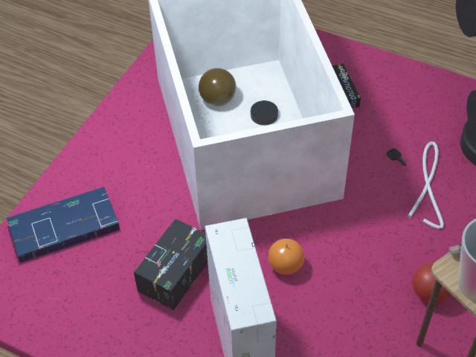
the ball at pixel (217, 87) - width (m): 0.07
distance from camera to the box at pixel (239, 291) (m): 1.17
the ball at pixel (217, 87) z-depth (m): 1.61
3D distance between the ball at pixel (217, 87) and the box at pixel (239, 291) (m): 0.55
